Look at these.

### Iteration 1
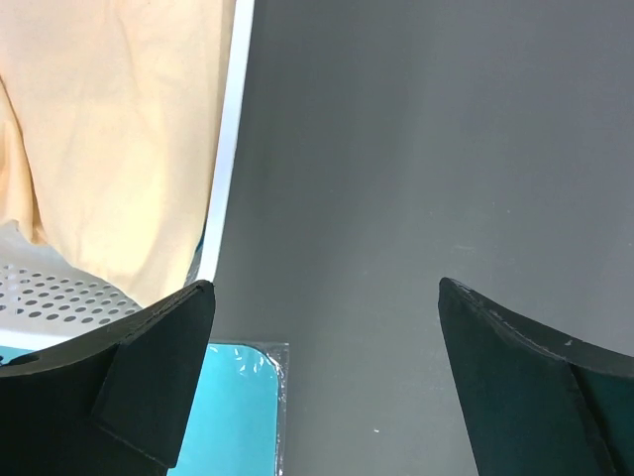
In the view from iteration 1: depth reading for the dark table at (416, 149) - 12.2 inches.
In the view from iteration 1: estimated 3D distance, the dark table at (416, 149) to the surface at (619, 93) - 6.7 inches.

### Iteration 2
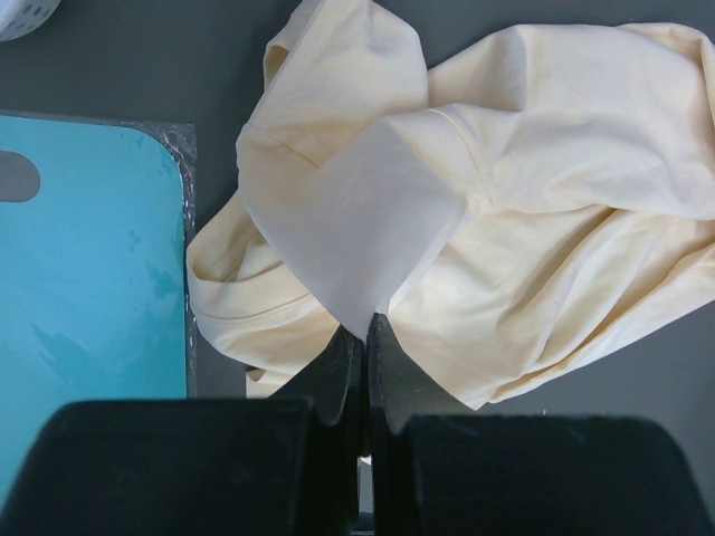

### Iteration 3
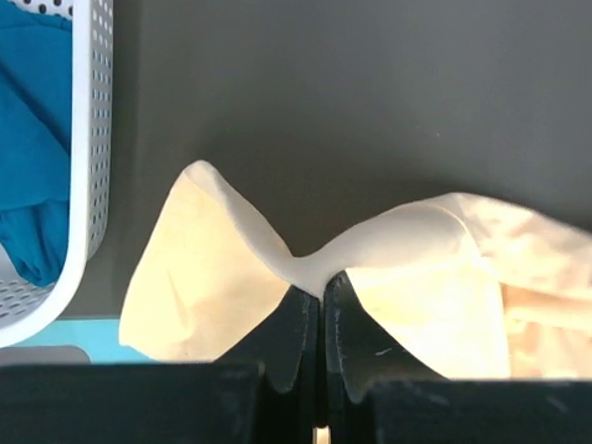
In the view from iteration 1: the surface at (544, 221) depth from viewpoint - 12.7 inches.
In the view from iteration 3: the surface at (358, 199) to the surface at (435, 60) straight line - 4.4 inches.
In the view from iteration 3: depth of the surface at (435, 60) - 13.1 inches.
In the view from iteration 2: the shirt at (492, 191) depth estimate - 11.7 inches.
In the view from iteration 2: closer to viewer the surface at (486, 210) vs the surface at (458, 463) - The surface at (458, 463).
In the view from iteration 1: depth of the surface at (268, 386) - 13.4 inches.
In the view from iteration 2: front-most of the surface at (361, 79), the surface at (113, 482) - The surface at (113, 482).
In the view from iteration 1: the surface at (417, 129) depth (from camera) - 12.1 inches.
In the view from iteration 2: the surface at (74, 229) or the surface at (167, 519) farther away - The surface at (74, 229).
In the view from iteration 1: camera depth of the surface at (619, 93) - 12.1 inches.
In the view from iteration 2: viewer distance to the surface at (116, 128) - 10.5 inches.
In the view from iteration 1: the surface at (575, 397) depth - 2.6 inches.
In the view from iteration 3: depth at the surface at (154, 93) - 13.8 inches.
